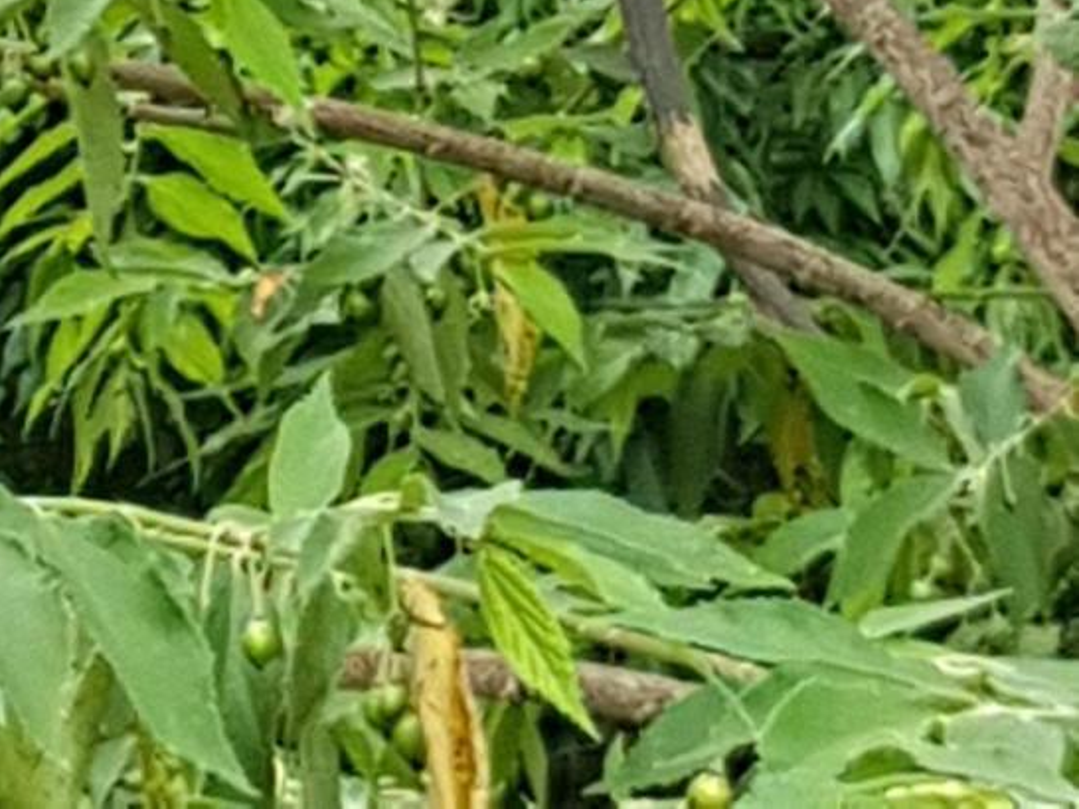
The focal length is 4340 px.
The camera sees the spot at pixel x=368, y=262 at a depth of 232.4 centimetres.
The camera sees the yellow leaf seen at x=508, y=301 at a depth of 250.6 centimetres.
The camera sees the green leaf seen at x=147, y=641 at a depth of 166.3 centimetres.
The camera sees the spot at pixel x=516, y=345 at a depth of 254.4 centimetres.
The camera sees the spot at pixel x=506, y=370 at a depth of 259.3 centimetres.
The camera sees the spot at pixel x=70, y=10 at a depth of 218.2 centimetres.
